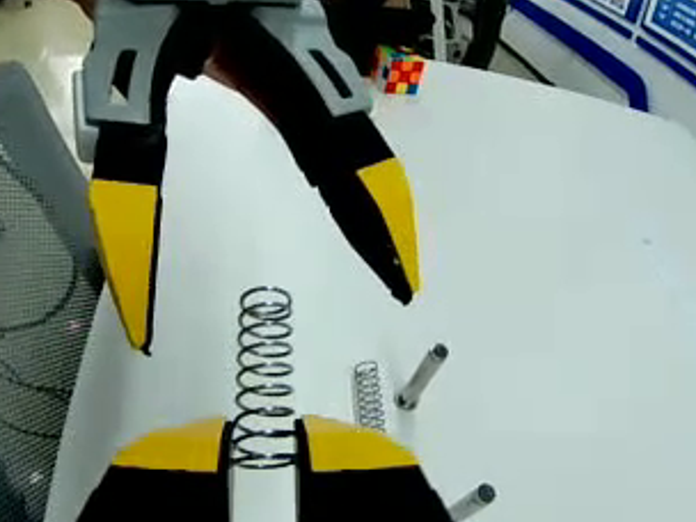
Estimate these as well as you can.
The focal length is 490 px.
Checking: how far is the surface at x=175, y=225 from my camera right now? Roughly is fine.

15 in

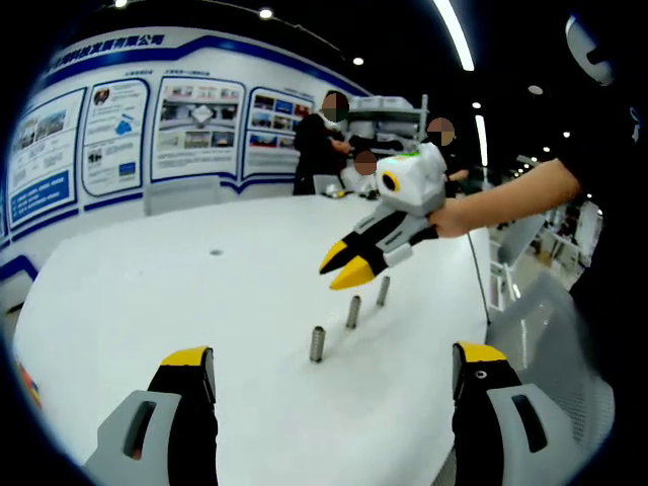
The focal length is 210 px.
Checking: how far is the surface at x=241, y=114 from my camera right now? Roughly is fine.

71 in

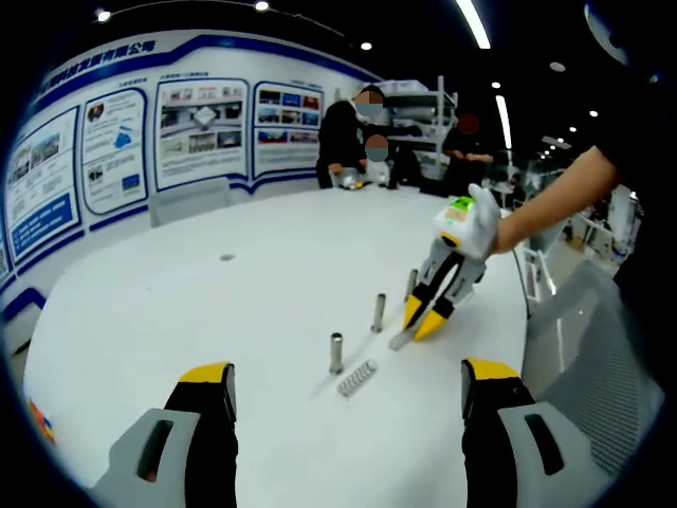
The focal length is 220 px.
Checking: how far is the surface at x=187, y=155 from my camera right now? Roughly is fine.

59 in

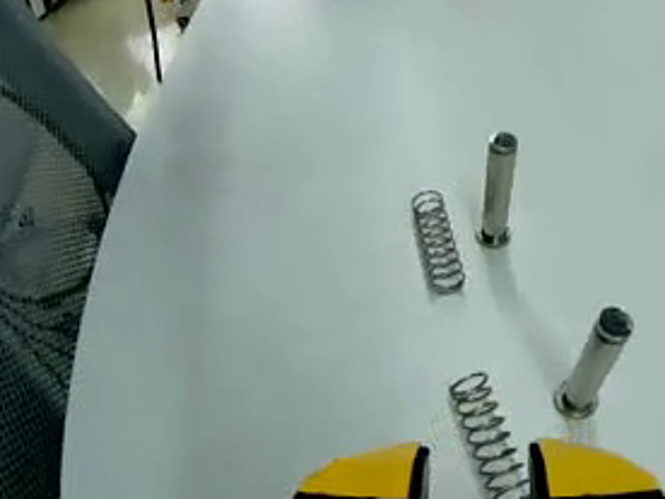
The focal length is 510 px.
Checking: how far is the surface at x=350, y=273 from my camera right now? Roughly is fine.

9 in

